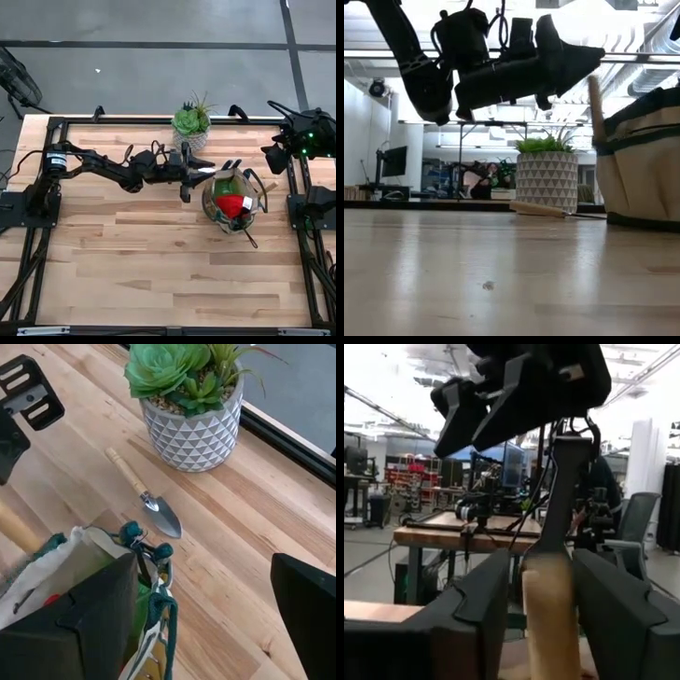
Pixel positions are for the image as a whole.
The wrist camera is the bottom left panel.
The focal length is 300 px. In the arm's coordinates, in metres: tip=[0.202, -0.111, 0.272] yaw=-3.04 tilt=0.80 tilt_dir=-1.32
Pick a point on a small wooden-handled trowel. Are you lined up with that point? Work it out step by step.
Small wooden-handled trowel: pixel (148, 498)
Spot straight below the gripper: (224, 624)
Gap right in the image: about -0.101 m
Gap up in the image: about 0.173 m
Image right, in the arm's axes = (cos(yaw), sin(yaw)) = (cos(-3.04), sin(-3.04)) = (-0.995, -0.101)
Image up, in the arm's axes = (-sin(yaw), cos(yaw)) = (0.101, -0.995)
Move = gap right * image right + gap up * image up = -0.101 * (-0.995, -0.101) + 0.173 * (0.101, -0.995) = (0.118, -0.162) m
Goal = tip + move = (0.202, -0.111) + (0.118, -0.162) = (0.320, -0.273) m
Distance to move = sqrt(0.118^2 + (-0.162)^2) = 0.200 m
Lined up (within 0.02 m)? 0.200 >= 0.02, so no
